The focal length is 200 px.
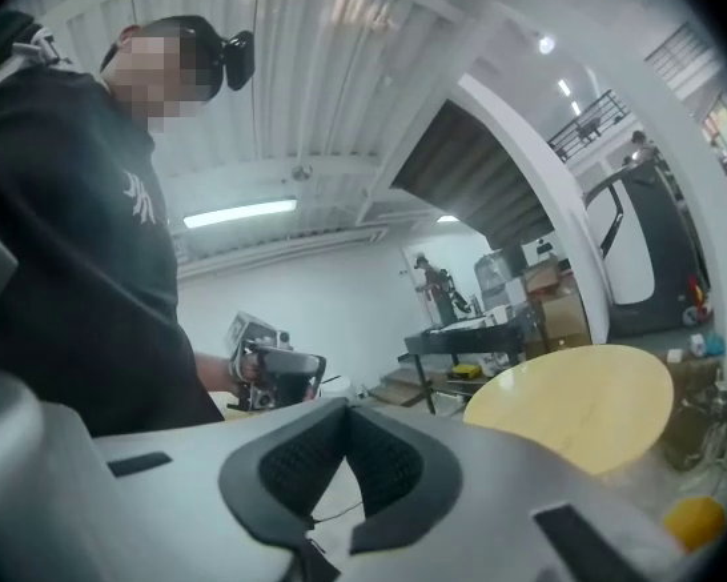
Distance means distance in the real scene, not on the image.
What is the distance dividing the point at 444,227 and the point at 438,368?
3.510 m

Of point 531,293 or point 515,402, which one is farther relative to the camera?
point 531,293

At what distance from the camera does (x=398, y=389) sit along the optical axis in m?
2.584

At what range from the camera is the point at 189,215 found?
153.2cm

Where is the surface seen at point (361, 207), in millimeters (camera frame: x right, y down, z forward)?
(-15, -1218, 2866)

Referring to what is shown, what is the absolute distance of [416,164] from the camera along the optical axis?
91.02 inches

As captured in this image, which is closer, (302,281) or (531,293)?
(531,293)

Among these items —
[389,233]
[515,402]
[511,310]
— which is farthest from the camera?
[389,233]

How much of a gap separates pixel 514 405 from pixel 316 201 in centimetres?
279.4

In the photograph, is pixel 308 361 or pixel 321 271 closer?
pixel 308 361

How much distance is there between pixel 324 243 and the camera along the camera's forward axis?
313.4 centimetres

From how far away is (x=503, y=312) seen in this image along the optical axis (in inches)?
36.91

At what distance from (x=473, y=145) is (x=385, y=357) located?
3.171 metres

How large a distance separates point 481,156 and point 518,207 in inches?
37.86

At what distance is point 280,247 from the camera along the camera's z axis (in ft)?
9.183

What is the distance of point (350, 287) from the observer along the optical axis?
345.6cm

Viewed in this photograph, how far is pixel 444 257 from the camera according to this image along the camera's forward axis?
4.396m

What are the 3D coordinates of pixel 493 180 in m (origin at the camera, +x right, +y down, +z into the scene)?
(1.646, -1.389, 2.218)

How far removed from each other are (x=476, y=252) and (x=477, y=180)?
2.922 m

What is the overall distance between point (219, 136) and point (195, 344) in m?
2.699

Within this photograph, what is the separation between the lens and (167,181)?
131.7 cm

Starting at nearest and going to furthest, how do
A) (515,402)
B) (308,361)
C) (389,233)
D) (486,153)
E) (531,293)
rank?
(308,361)
(515,402)
(531,293)
(486,153)
(389,233)

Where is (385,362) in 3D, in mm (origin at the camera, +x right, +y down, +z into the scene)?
(377, 1186, 3271)
